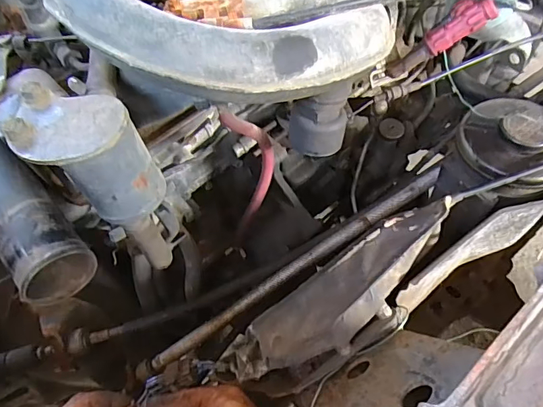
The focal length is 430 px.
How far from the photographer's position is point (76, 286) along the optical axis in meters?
0.400

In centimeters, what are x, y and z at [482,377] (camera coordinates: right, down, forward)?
(8.1, 6.6, 16.5)

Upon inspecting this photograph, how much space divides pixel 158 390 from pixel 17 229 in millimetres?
196

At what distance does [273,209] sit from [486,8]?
316mm

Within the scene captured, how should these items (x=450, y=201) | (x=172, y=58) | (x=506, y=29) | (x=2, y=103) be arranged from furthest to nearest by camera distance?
(x=506, y=29) > (x=450, y=201) > (x=2, y=103) > (x=172, y=58)

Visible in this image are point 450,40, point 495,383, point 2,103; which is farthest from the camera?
point 450,40

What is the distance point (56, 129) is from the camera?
0.311 meters

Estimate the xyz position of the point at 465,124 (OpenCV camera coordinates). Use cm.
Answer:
(20.1, -8.1, 44.8)

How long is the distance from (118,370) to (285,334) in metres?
0.253

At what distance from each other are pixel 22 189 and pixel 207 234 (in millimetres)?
318

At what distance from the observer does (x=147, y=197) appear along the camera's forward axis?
13.80 inches

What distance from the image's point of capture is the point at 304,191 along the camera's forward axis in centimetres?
60.7

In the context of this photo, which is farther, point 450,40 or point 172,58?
point 450,40

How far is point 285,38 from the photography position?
12.08 inches

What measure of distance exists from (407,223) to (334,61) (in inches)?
6.22

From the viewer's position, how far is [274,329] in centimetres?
38.6

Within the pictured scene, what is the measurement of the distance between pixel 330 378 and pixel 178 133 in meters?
0.324

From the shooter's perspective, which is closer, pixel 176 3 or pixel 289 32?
pixel 289 32

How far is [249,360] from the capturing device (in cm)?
38.1

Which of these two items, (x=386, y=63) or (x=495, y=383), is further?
(x=386, y=63)

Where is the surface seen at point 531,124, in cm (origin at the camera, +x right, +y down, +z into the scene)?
(24.2, -7.4, 40.5)

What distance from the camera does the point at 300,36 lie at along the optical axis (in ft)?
1.023

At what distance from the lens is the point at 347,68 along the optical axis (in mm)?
333
